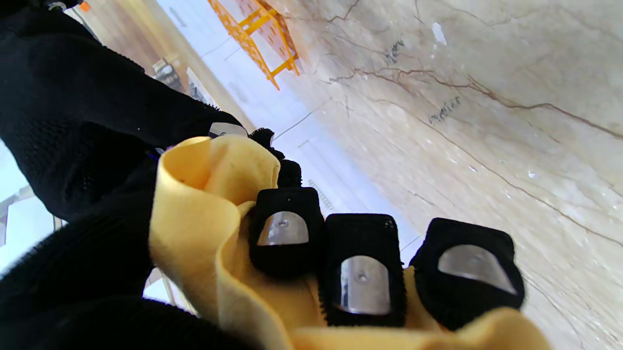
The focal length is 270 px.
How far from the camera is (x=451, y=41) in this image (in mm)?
139

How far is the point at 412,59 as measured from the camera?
0.175 metres

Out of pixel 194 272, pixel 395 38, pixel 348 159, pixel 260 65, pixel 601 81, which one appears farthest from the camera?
pixel 348 159

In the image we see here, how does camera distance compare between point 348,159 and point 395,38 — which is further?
point 348,159

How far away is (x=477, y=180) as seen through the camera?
0.658 feet

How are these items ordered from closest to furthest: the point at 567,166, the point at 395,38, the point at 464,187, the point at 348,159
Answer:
the point at 567,166 < the point at 395,38 < the point at 464,187 < the point at 348,159

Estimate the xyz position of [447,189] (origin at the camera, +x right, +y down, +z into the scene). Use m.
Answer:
(0.137, 0.005, 0.255)

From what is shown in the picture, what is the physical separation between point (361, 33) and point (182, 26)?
2.512ft

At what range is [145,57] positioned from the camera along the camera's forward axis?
75.0cm

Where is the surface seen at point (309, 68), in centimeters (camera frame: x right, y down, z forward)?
(0.7, -16.9, 39.0)

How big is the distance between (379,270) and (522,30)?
11.4 cm

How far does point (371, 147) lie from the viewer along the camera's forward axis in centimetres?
38.3

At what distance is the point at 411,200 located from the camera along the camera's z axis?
0.379 meters

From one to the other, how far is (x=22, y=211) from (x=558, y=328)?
107.3 cm

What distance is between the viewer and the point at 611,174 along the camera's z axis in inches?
4.31

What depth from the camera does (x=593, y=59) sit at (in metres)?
0.090

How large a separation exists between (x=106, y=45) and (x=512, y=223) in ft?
3.423

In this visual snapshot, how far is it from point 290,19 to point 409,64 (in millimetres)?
209

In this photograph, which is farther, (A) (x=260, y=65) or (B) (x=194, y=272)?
(A) (x=260, y=65)

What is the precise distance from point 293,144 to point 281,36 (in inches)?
10.25

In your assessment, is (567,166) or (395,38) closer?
(567,166)

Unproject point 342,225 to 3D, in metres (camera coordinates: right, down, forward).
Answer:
(0.010, 0.011, 0.074)

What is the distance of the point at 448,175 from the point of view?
236 millimetres
